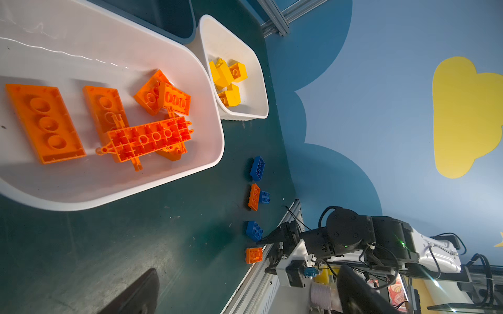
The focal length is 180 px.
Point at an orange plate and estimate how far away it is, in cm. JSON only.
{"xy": [37, 101], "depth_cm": 15.8}
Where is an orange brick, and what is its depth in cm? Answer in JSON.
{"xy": [254, 253], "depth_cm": 43.4}
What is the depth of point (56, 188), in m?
0.167
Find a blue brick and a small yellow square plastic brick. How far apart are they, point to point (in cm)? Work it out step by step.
Blue brick: pixel (259, 164), depth ≈ 50.6 cm
Small yellow square plastic brick: pixel (222, 77), depth ≈ 38.6 cm
Difference in the image plane ≈ 19.4 cm
Depth difference = 50.6 − 38.6 = 12.0 cm
Distance = √(difference in the image plane² + depth difference²) = √(19.4² + 12.0²) = 22.8 cm
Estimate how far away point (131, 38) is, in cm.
20.0
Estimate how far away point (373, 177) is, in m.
0.706
